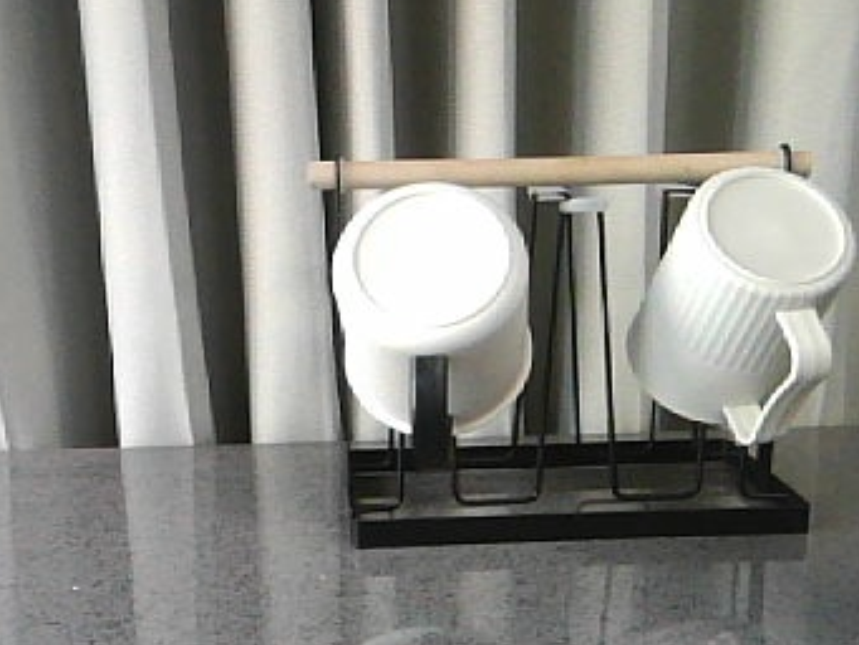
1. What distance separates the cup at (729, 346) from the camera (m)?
0.547 meters
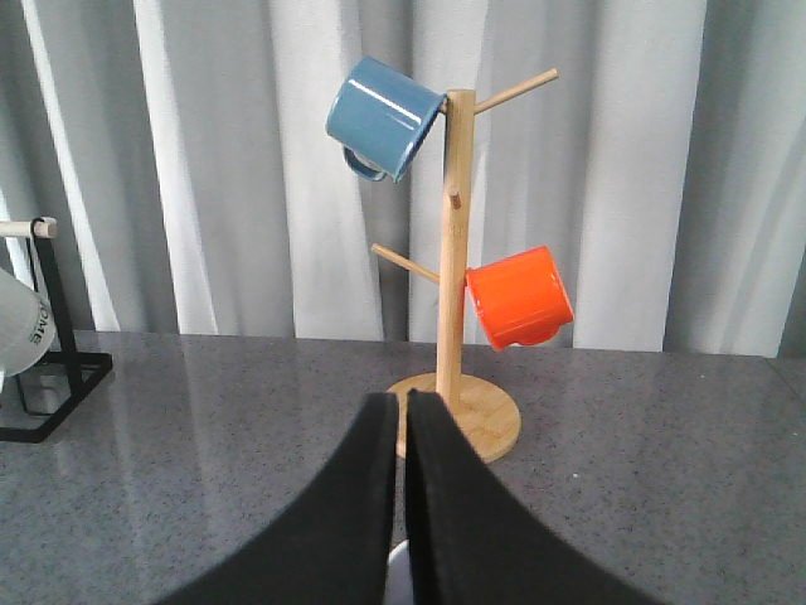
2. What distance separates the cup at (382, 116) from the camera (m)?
0.442 meters
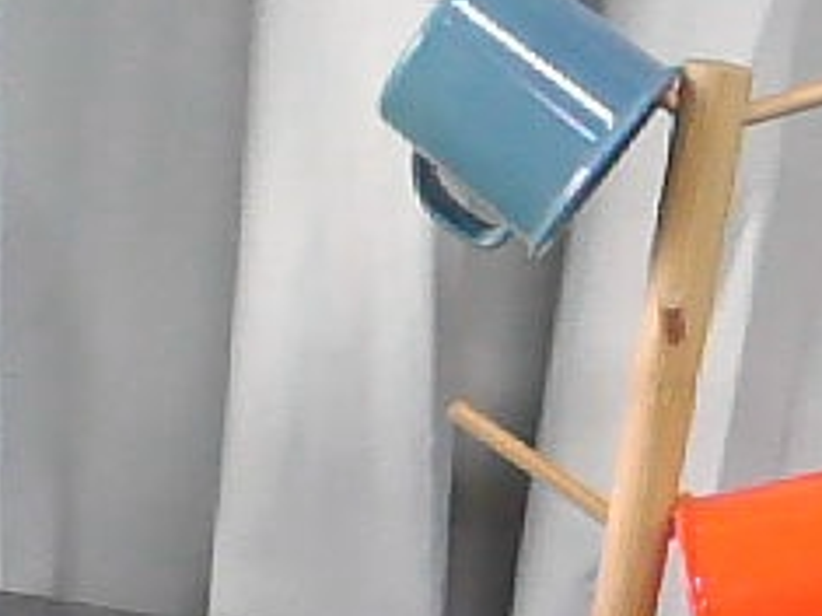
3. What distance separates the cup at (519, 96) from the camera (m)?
0.500 meters
